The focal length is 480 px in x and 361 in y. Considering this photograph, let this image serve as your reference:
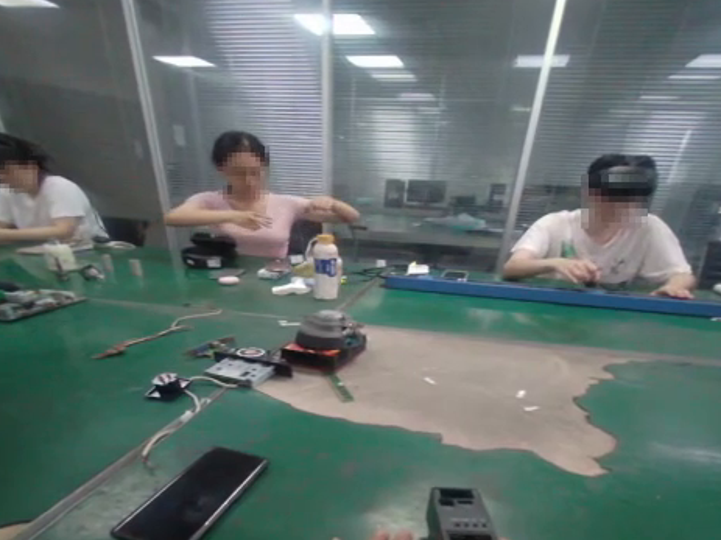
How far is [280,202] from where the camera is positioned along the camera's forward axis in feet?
7.08

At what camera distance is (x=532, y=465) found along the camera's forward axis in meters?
0.51

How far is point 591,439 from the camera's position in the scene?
1.943ft

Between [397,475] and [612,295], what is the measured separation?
1.20 metres

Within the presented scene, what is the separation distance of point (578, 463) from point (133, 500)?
50.6 cm

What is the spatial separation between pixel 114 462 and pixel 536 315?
1481 mm

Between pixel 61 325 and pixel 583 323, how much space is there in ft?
4.94

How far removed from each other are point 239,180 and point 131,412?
63.77 inches

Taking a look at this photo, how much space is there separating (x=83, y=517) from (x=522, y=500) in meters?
0.44

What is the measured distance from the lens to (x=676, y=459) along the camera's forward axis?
21.19 inches

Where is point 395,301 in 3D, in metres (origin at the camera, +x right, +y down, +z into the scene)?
(0.107, 0.130, 1.441)

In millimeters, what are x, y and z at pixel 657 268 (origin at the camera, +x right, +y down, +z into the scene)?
(1100, 3, 1818)

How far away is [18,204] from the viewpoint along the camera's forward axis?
2.84 metres

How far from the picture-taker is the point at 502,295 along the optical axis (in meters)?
1.49

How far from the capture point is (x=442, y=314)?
1.49 meters

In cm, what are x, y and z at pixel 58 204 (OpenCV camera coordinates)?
(-143.5, -37.5, 254.8)

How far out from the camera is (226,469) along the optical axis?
47.7 centimetres

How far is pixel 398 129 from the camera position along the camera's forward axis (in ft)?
27.28
